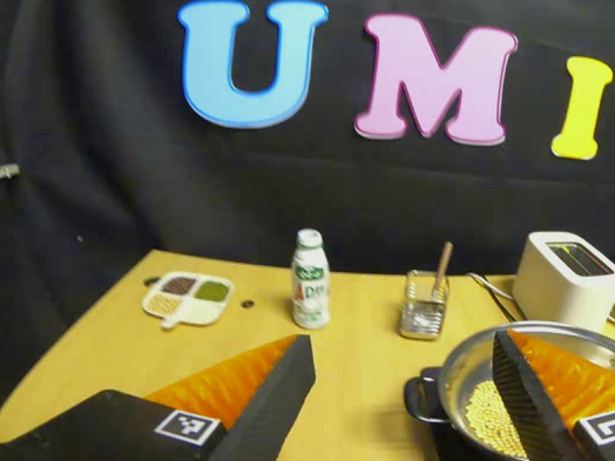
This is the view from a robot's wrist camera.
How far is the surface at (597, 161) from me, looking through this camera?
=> About 0.729 m
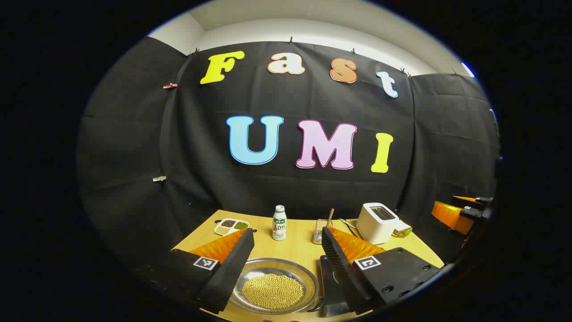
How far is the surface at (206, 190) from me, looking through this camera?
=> About 0.808 m
